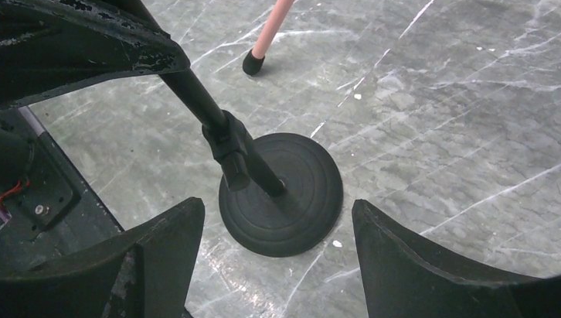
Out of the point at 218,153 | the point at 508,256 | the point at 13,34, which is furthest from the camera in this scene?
the point at 508,256

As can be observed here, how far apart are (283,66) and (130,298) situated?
31.2cm

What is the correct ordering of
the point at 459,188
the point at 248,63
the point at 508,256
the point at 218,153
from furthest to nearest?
the point at 248,63 > the point at 459,188 > the point at 508,256 > the point at 218,153

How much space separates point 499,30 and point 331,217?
24.0 centimetres

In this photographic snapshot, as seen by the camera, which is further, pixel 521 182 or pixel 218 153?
pixel 521 182

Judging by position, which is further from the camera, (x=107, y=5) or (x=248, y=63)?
(x=248, y=63)

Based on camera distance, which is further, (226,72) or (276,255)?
(226,72)

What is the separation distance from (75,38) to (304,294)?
9.68 inches

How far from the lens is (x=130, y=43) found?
0.335ft

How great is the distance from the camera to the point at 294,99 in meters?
0.344

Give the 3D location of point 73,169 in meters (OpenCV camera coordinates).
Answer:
(-0.237, 0.012, 0.387)

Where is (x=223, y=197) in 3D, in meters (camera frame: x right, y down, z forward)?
(-0.054, 0.037, 0.320)

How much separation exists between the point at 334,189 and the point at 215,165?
0.125 metres

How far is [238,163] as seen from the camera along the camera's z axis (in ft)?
0.589

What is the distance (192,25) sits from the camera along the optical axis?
41.8cm

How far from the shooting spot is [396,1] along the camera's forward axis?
0.353 m

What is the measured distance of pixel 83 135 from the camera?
403 mm

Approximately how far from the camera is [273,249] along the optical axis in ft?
0.950

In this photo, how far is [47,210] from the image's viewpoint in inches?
14.36

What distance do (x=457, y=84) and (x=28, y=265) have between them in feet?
1.541

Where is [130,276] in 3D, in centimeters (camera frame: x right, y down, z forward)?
(-3.7, 2.9, 8.3)

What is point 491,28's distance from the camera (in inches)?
12.40
